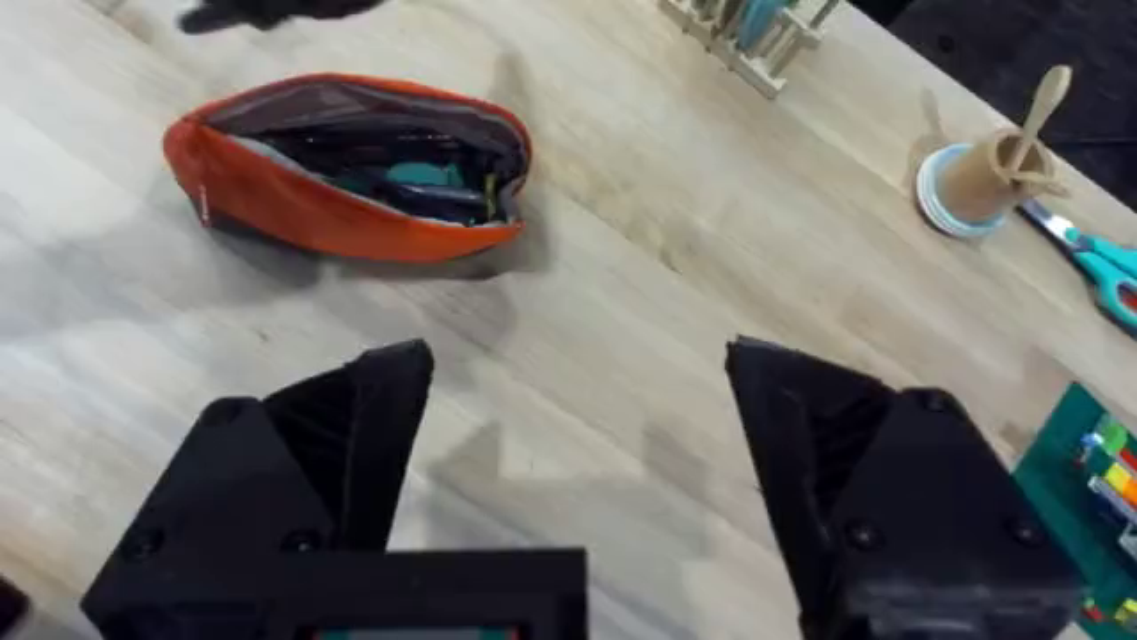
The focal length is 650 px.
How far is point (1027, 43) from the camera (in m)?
1.77
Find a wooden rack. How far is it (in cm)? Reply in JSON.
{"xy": [747, 36], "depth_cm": 50.9}
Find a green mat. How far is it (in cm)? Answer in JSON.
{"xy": [1093, 463], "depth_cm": 51.8}
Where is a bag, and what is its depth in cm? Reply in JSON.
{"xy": [349, 169], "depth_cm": 44.0}
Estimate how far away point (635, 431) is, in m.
0.48
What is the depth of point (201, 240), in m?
0.45
